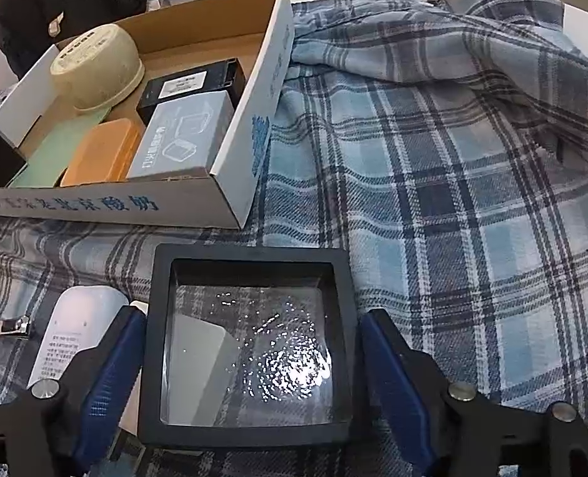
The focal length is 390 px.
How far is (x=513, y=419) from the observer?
0.227 ft

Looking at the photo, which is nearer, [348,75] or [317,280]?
[317,280]

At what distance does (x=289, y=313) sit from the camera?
0.132 meters

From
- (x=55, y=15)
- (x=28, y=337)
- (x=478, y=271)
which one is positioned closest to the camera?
(x=478, y=271)

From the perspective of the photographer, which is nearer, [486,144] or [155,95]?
[486,144]

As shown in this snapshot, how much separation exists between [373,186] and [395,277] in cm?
4.8

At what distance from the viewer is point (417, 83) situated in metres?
0.208

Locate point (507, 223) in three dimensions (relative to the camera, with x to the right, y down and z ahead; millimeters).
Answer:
(92, -5, 147)

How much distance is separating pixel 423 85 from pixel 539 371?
0.542ft

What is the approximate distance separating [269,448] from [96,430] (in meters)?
0.050

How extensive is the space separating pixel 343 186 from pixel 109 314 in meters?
0.116

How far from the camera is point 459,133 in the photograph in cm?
17.9

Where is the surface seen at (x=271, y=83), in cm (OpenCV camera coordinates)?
(-1.1, -8.3, 19.4)

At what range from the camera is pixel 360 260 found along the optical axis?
0.145 meters

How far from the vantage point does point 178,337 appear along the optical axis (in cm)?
11.8

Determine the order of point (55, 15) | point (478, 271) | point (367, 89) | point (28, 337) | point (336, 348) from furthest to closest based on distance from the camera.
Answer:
1. point (55, 15)
2. point (367, 89)
3. point (28, 337)
4. point (478, 271)
5. point (336, 348)

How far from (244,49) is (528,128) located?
201 millimetres

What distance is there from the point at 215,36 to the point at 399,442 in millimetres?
296

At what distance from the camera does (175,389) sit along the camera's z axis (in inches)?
4.20

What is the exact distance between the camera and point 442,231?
153 millimetres

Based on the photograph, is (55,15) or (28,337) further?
(55,15)

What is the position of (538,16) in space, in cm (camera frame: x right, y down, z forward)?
(16.8, -14.0, 18.3)

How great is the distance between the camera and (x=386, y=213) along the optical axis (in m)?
0.163
